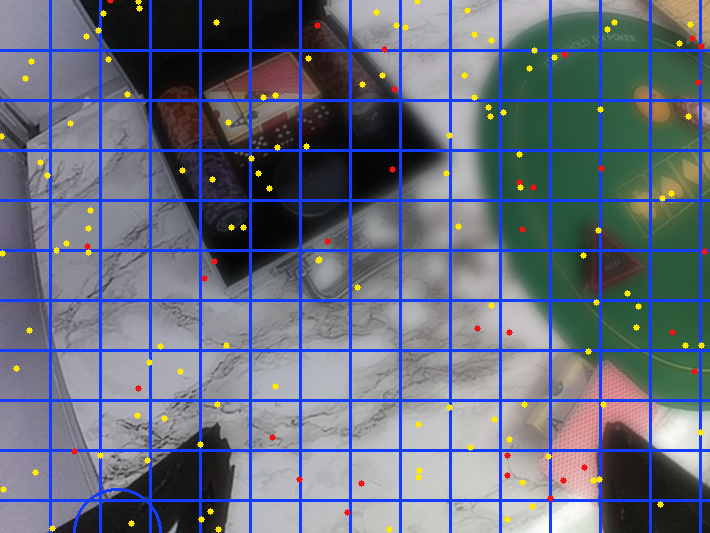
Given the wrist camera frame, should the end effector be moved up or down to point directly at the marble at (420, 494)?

down

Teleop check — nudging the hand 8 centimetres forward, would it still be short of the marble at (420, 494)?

yes

